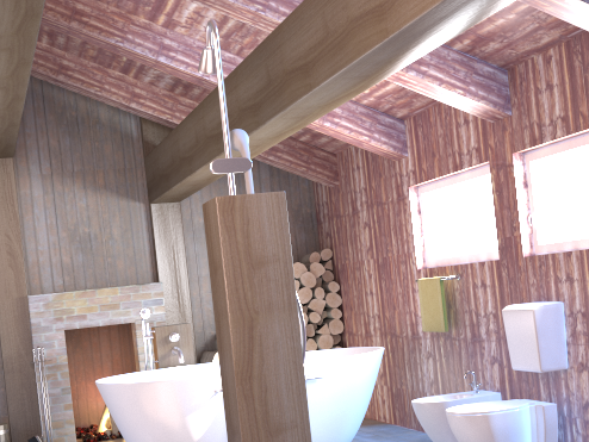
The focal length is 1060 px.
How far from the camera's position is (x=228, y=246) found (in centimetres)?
374

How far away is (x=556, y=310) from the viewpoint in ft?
18.2

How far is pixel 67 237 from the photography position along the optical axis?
8.95 meters

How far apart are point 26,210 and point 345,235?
8.81 feet

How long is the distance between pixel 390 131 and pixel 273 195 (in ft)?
12.3

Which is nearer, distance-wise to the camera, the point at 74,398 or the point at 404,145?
the point at 404,145

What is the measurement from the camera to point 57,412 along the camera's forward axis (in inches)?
338

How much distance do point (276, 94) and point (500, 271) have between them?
1.88 meters

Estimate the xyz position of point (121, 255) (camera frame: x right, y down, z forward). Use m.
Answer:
(-1.49, 0.30, 9.07)

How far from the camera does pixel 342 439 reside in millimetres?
6892

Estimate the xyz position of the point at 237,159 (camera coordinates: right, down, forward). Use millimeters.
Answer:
(-217, -235, 4057)

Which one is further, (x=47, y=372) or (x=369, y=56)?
(x=47, y=372)

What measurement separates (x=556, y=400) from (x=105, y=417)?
187 inches

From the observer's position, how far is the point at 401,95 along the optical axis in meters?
6.96

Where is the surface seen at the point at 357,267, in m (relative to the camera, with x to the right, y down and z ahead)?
(0.51, 0.38, 8.66)

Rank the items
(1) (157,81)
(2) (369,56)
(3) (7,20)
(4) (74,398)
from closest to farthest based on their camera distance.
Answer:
(2) (369,56)
(3) (7,20)
(1) (157,81)
(4) (74,398)

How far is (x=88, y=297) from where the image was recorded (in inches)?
344

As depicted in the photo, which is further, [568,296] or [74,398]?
[74,398]

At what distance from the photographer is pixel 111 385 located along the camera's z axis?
6520 mm

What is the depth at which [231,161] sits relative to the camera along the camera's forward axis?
4049 millimetres

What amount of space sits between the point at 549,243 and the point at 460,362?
1356 millimetres

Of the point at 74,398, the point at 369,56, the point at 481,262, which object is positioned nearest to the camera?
the point at 369,56

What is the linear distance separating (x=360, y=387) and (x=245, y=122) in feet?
6.78
